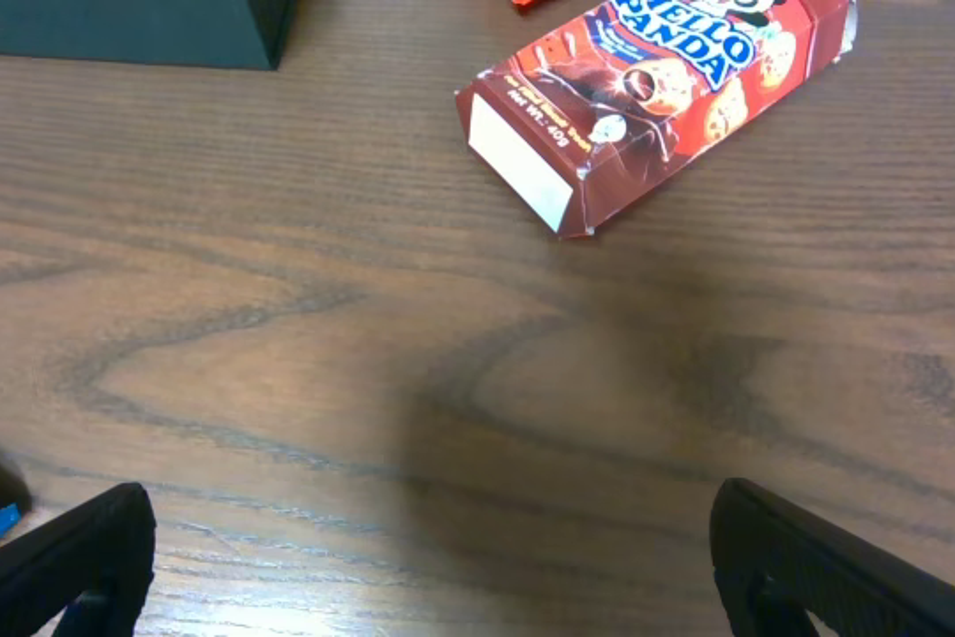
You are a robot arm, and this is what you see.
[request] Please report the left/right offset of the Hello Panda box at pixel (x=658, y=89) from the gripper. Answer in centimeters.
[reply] right 8.2
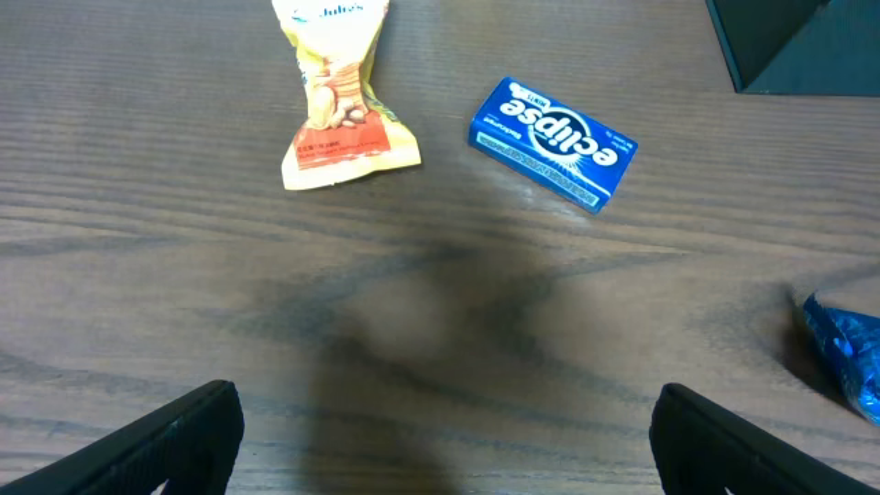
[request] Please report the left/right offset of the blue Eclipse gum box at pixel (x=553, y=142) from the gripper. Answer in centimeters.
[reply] right 5.3
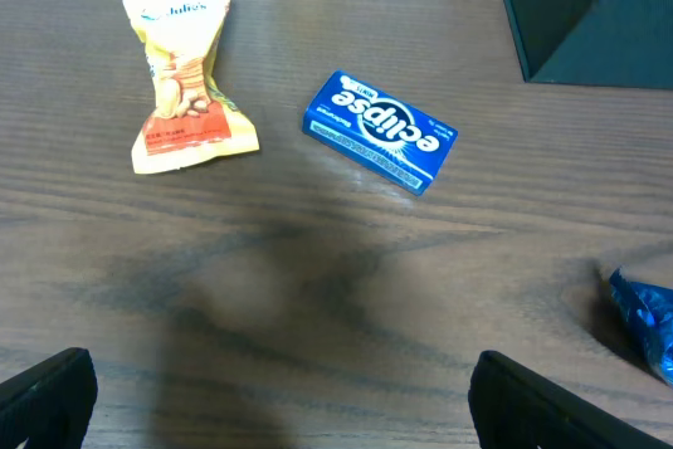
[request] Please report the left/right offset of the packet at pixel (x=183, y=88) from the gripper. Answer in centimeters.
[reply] left 5.0
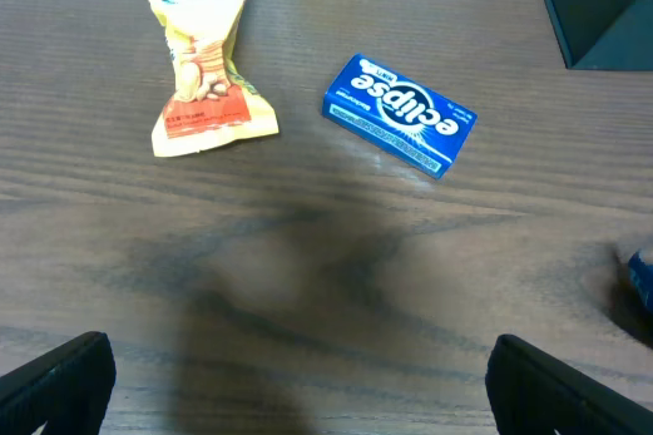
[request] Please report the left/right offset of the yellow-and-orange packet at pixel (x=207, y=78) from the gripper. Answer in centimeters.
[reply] left 4.6
